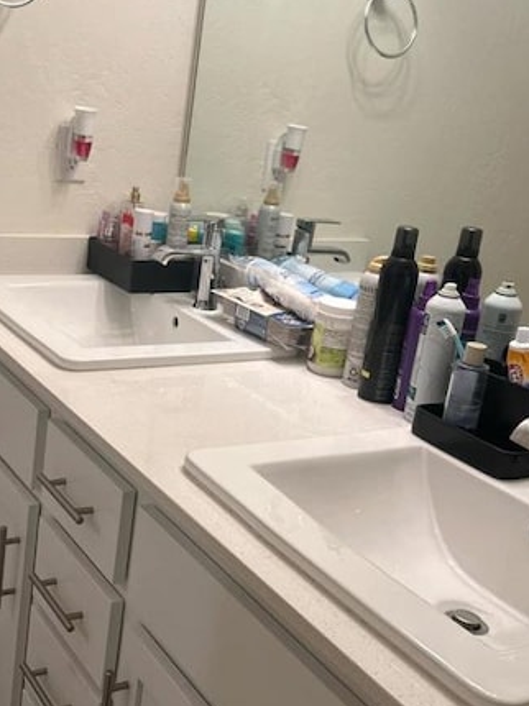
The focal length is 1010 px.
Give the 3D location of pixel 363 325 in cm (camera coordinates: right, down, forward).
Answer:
(16, -4, 161)

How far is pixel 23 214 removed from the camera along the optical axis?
6.50 feet

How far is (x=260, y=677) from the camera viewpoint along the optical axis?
1.00 m

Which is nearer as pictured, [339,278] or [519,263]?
[519,263]

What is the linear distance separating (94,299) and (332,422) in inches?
29.2

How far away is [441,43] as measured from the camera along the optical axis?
5.64ft

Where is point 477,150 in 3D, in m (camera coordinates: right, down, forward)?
(0.33, -0.32, 1.63)

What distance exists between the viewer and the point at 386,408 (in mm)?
1559

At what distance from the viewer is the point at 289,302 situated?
1.80 meters

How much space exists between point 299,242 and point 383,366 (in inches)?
21.8

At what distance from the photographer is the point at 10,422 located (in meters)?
1.58

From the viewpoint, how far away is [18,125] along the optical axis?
1.93m

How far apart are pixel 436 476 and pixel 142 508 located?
1.30 ft

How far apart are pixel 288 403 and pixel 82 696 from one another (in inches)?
20.1

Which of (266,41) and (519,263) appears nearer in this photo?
(519,263)

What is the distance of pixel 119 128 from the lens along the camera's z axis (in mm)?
2051

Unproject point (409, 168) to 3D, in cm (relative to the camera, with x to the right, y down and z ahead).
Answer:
(25, -32, 178)

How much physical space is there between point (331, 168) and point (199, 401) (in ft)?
2.32

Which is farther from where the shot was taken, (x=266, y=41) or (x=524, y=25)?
(x=266, y=41)

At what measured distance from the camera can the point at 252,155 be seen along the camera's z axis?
2.09 meters

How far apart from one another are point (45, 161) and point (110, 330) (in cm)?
36
